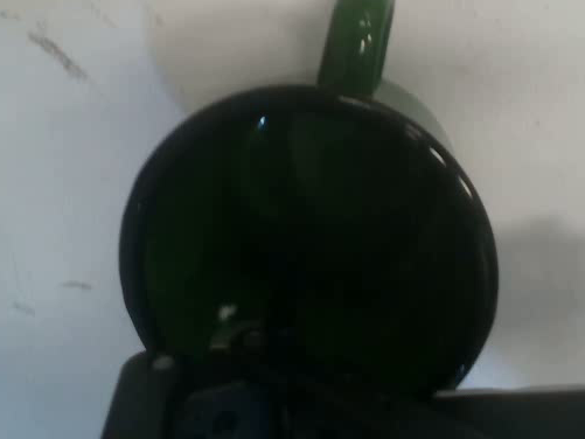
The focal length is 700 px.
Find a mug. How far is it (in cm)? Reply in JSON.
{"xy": [305, 216], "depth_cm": 22.1}
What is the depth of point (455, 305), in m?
0.178
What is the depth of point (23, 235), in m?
0.256
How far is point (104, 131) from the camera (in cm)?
24.4
